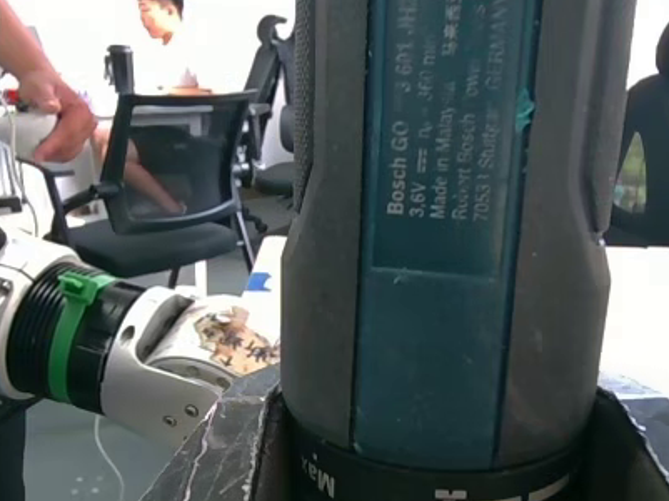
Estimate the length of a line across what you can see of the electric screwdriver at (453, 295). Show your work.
True size ≈ 3.4 cm
Endpoints: (284, 288), (606, 302)
Size in the image = √((606 - 284)² + (302 - 288)²) = 322 px
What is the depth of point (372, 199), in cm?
6.3
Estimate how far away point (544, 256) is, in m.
0.064
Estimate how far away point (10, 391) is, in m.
0.267
